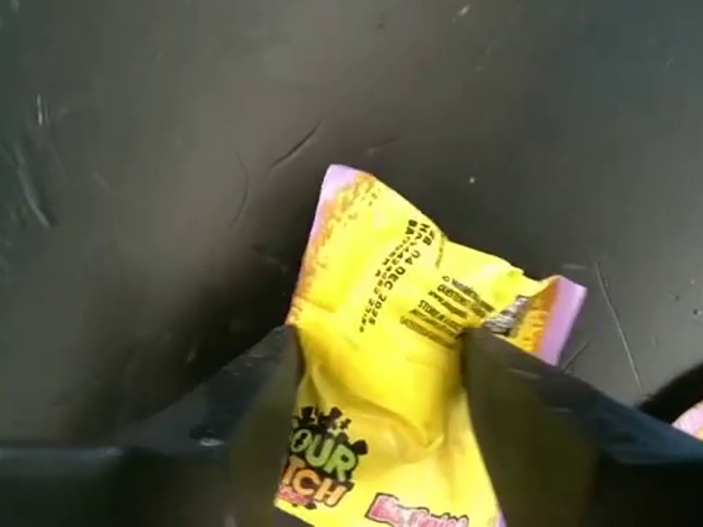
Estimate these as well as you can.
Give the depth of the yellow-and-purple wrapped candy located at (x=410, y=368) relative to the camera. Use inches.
Somewhere near 3.9 in.
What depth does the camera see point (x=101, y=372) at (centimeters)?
Roughly 10.5 cm from the viewpoint.
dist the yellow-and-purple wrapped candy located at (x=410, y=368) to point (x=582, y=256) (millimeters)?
Somewhere around 50 mm.
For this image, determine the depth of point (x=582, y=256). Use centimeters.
I'd estimate 11.4 cm.
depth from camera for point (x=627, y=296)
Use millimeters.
About 116 mm.
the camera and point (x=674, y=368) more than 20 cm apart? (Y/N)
N.
